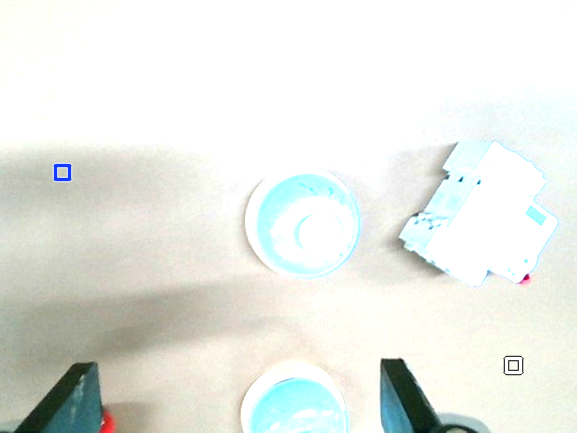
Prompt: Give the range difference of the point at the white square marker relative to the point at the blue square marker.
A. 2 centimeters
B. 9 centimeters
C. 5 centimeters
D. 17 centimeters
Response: B

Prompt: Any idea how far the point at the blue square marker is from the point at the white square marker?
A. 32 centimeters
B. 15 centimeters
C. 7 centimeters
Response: A

